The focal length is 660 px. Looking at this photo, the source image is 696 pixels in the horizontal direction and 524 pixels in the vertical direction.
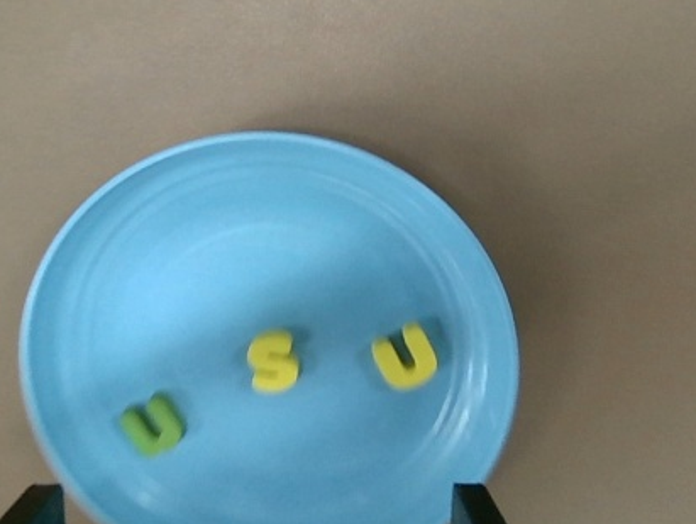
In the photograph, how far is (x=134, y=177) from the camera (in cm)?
24.1

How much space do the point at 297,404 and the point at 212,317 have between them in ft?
0.173

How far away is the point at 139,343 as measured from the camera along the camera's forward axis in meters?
0.275

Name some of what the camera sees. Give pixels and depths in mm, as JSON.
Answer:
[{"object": "olive-green arch letter", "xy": [153, 426], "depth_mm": 286}, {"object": "yellow arch letter", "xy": [407, 356], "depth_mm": 279}, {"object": "blue plate", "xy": [265, 262], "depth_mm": 268}]

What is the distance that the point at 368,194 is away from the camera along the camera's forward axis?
0.830ft

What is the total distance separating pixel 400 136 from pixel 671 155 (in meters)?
0.109

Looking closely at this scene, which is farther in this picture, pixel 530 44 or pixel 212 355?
pixel 212 355

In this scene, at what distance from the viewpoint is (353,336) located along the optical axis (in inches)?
10.92

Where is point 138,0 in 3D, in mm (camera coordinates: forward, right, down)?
(243, -80, -100)

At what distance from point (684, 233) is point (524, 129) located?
0.081 metres

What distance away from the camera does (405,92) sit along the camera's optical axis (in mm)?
258

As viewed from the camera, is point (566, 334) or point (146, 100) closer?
point (146, 100)

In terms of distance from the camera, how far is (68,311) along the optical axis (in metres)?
0.262

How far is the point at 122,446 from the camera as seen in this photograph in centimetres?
28.4

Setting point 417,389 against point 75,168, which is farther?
point 417,389

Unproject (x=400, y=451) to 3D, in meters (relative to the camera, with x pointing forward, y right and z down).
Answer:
(0.289, 0.022, 0.083)

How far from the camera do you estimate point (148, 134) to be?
25.8cm

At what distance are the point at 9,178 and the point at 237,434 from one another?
0.477 feet
